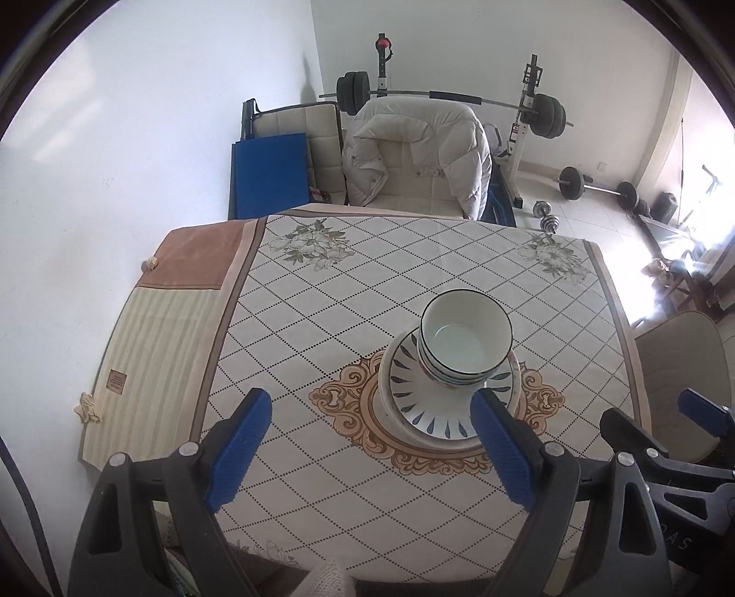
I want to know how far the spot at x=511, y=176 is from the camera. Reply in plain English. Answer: It's 69.6 inches away.
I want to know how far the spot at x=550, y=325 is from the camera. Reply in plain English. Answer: It's 17.5 inches away.
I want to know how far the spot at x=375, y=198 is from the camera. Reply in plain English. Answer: It's 43.4 inches away.
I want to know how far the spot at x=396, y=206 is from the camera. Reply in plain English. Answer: It's 42.6 inches away.
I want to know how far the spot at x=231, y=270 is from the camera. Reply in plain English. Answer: It's 22.0 inches away.
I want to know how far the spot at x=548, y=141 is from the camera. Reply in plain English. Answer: It's 67.0 inches away.
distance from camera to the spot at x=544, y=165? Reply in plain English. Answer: Around 74.7 inches.
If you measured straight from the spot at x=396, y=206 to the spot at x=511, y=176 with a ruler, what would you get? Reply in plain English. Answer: Approximately 52.6 inches.
